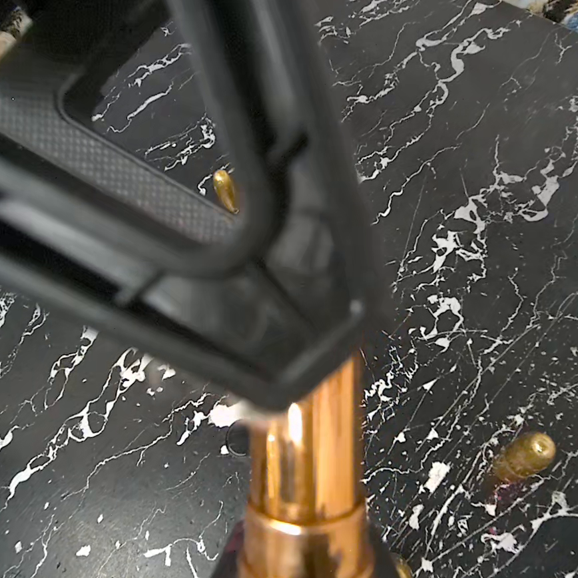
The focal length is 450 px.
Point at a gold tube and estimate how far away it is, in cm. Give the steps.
Position in the image: (305, 563)
Opposite edges: (248, 497), (362, 489)
Span in pixels = √((362 - 248)² + (497 - 489)²) = 114 px
Real span ≈ 1.6 cm
Distance = focal length · real span / span in pixels = 450 · 1.6 / 114 = 6.3 cm
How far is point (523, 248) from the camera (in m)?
0.359
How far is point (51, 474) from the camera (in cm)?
32.9
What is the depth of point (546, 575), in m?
0.265
